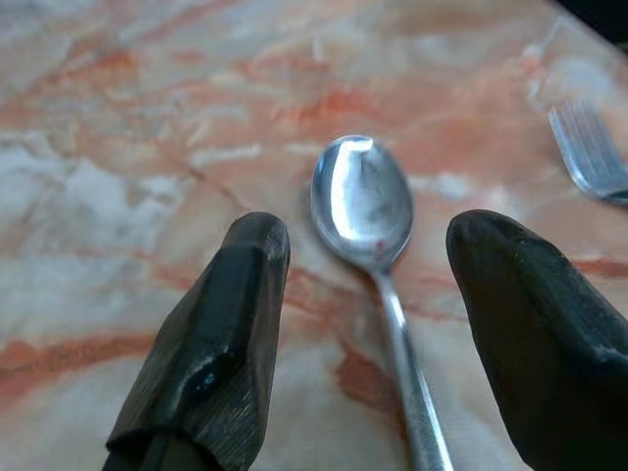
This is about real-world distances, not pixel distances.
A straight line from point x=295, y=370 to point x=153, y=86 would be 8.6 inches long.
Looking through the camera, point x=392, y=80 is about 9.3 inches away.
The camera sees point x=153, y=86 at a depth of 10.2 inches.
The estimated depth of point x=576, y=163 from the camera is 6.8 inches.
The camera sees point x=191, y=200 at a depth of 7.3 inches.
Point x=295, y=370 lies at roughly 5.0 inches from the camera.
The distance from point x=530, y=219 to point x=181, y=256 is 5.7 inches.
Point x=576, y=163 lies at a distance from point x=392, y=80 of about 4.4 inches.
